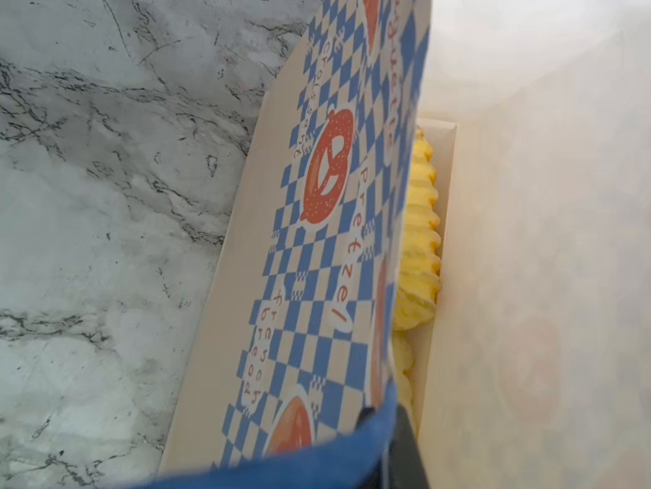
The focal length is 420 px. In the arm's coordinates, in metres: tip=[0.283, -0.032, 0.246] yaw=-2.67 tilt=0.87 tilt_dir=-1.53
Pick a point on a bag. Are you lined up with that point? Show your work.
Bag: pixel (323, 231)
Spot straight below the gripper: (218, 362)
Offset right in the image ~ -0.005 m, after correcting for the viewing angle (in raw pixels, the point is right of the landing spot)
Offset up in the image ~ 0.046 m
Image right, in the arm's axes = (cos(yaw), sin(yaw)) = (cos(-2.67), sin(-2.67)) = (-0.891, -0.454)
Image up, in the arm's axes = (-sin(yaw), cos(yaw)) = (0.454, -0.891)
Move = offset right * image right + offset up * image up = -0.005 * (-0.891, -0.454) + 0.046 * (0.454, -0.891) = (0.025, -0.039) m
Goal = tip + move = (0.283, -0.032) + (0.025, -0.039) = (0.308, -0.071) m
Distance to move = sqrt(0.025**2 + (-0.039)**2) = 0.046 m
Lined up (within 0.02 m)? 0.046 >= 0.02, so no
